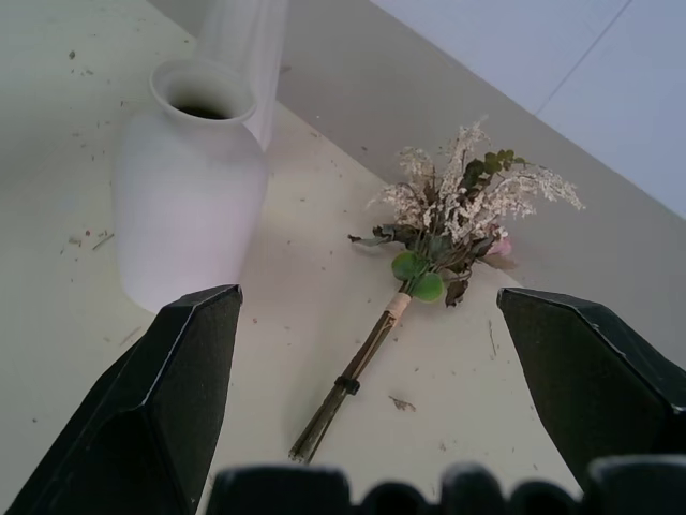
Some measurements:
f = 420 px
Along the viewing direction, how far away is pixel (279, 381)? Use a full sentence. In this image, the depth of pixel (279, 381) is roughly 28.1cm.
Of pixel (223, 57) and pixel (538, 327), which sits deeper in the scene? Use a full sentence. Between pixel (223, 57) and pixel (538, 327), the one lying at greater depth is pixel (223, 57).
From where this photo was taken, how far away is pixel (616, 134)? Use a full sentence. Pixel (616, 134) has a depth from the camera of 63.4cm.
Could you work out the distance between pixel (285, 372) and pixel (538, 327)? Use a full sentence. The distance from pixel (285, 372) to pixel (538, 327) is 22.3cm.
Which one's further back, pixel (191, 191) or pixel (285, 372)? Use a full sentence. For pixel (191, 191) versus pixel (285, 372), the deeper object is pixel (285, 372).
